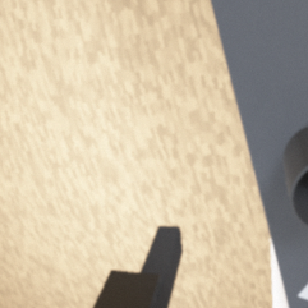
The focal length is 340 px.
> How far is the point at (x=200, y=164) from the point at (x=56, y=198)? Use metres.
0.69 m
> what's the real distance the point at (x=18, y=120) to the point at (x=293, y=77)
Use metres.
1.33 m
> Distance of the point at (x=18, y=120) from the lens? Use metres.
1.42 m
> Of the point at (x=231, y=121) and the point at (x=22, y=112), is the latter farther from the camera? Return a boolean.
True
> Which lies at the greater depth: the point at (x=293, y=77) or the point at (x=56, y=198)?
The point at (x=56, y=198)
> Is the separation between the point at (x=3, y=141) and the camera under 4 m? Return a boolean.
True
